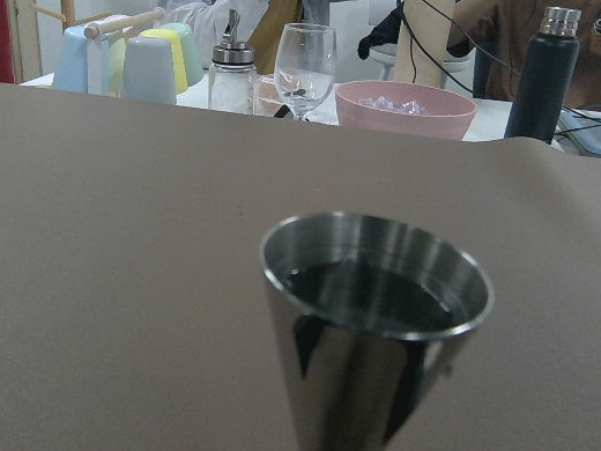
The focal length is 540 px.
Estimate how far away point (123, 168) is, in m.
0.45
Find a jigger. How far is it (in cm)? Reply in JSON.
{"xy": [377, 301], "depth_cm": 12.8}
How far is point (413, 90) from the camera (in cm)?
83.7
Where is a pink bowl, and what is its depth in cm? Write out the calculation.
Position in the image: (457, 120)
Edges: (335, 99), (473, 116)
Size in the image = √((473 - 335)² + (116 - 99)²) = 139 px
Actual size ≈ 17.9 cm
Distance from the camera = focal length × actual size / size in the image = 540 × 17.9 / 139 = 69.5 cm
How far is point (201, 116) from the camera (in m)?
0.59
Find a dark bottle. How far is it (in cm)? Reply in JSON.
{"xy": [554, 46], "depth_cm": 79.2}
